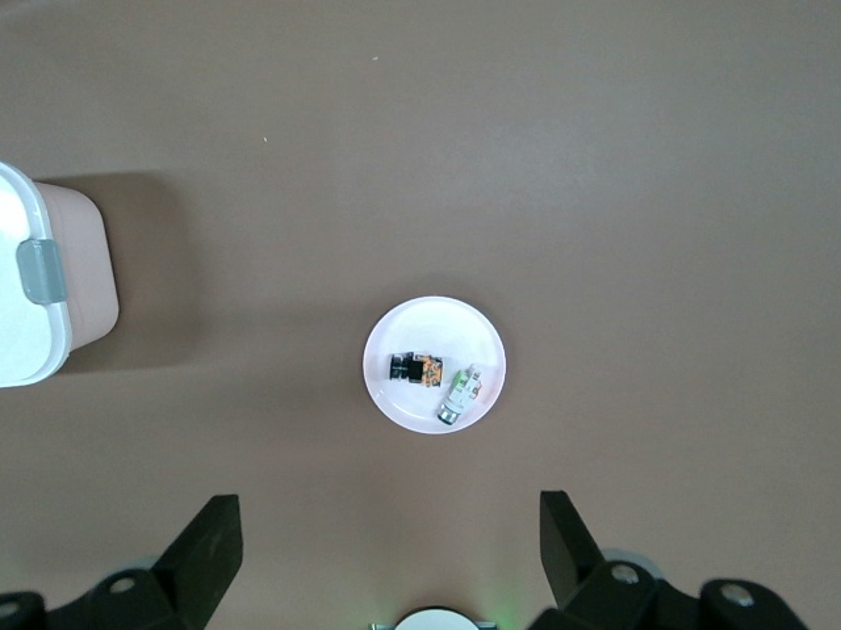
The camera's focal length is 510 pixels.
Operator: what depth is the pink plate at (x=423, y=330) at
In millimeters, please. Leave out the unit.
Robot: 663
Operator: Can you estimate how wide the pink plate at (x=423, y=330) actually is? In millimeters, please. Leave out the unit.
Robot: 188
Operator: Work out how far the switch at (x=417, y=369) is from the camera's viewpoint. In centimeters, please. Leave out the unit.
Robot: 64.8
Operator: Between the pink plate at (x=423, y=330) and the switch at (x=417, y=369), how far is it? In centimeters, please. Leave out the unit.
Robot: 5.2
